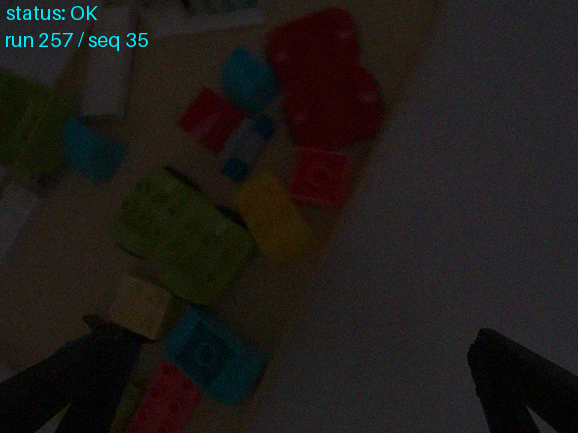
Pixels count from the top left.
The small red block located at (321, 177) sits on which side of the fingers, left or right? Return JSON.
{"result": "right"}

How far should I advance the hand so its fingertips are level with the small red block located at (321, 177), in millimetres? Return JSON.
{"result_mm": 133}

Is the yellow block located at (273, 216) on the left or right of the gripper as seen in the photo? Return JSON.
{"result": "left"}

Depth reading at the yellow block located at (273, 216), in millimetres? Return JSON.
{"result_mm": 215}

